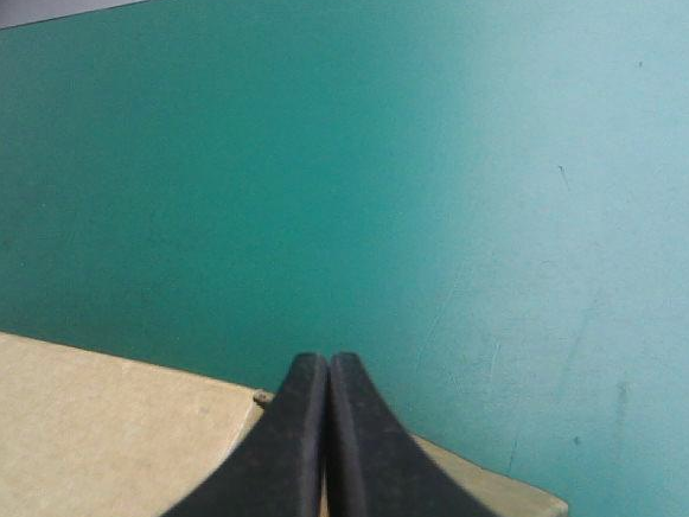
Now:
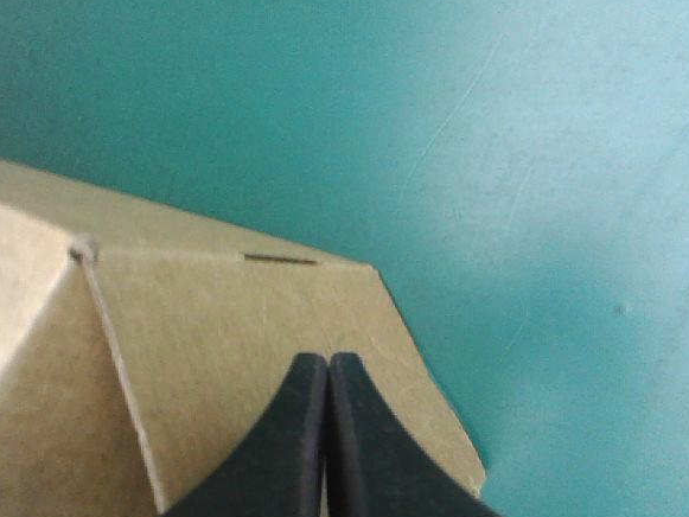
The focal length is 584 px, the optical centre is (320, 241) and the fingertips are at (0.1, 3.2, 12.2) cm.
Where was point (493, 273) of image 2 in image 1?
[486, 422]
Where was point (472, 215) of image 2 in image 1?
[464, 380]
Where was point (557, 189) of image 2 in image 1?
[517, 357]
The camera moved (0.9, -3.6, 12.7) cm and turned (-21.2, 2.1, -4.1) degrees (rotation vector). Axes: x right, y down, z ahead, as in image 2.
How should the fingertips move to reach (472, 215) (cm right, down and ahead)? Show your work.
Match in image 1: (464, 380)
Lens distortion: small
Without the rotation = (464, 380) rotated by (21.2, -2.1, 4.1) degrees = (436, 170)
Disparity in y = 170 − 215 = -45 px
Pixels from centre = 170 − 241 = -71 px
Depth = (focal length × move down − pixels from centre × move ahead) ÷ disparity = (584 × (-3.6) − (-71) × 12.7) ÷ (-45) = (-2102.4 − (-901.7)) ÷ (-45) = -1200.7 ÷ (-45) = 26.7 cm
Right of the camera = (x − centre x) × depth ÷ focal length = (472 − 320) × 26.7 ÷ 584 = 6.9 cm
Down from the camera = (y − centre y) × depth ÷ focal length = (215 − 241) × 26.7 ÷ 584 = -1.2 cm
Offset = (right, down, depth) − fingertips = (6.9, -1.2, 26.7) − (0.1, 3.2, 12.2) = (6.8, -4.4, 14.5) cm
Would closing now pinch that exact spot? no
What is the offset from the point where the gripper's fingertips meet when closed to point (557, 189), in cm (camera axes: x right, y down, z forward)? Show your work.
Match in image 1: (517, 357)
Lens distortion: small
Without the rotation = (517, 357) rotated by (21.2, -2.1, 4.1) degrees = (491, 151)
Disparity in x = 491 − 557 = -66 px
Pixels from centre = 491 − 320 = 171 px
Depth = (focal length × move right − pixels from centre × move ahead) ÷ disparity = (584 × 0.9 − 171 × 12.7) ÷ (-66) = (525.6 − 2171.7) ÷ (-66) = -1646.1 ÷ (-66) = 24.9 cm
Right of the camera = (x − centre x) × depth ÷ focal length = (557 − 320) × 24.9 ÷ 584 = 10.1 cm
Down from the camera = (y − centre y) × depth ÷ focal length = (189 − 241) × 24.9 ÷ 584 = -2.2 cm
Offset = (right, down, depth) − fingertips = (10.1, -2.2, 24.9) − (0.1, 3.2, 12.2) = (10.0, -5.4, 12.7) cm
Would closing now pinch that exact spot? no
